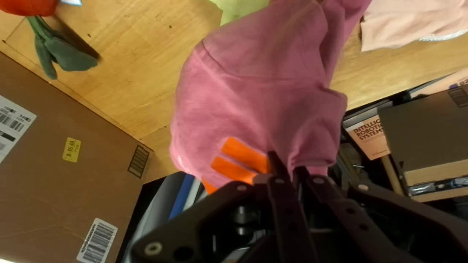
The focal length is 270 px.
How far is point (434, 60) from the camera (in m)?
0.43
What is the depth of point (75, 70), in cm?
47.8
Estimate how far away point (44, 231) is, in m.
0.43
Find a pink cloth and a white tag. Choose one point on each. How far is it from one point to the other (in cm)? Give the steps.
Pink cloth: at (256, 98), depth ≈ 17.1 cm
White tag: at (95, 249), depth ≈ 48.7 cm
Difference in the image plane ≈ 35.6 cm
Depth difference = 48.7 - 17.1 = 31.6 cm
Distance = √(difference in the image plane² + depth difference²) = √(35.6² + 31.6²) = 47.6 cm
